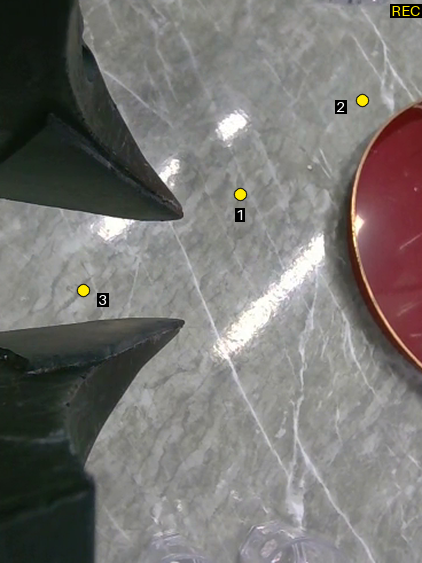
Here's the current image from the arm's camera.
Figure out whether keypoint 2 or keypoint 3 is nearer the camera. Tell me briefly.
The closer one is keypoint 3.

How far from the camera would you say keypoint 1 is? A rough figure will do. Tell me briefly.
I'd say 39 centimeters.

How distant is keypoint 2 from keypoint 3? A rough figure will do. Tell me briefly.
Straight line: 32 centimeters.

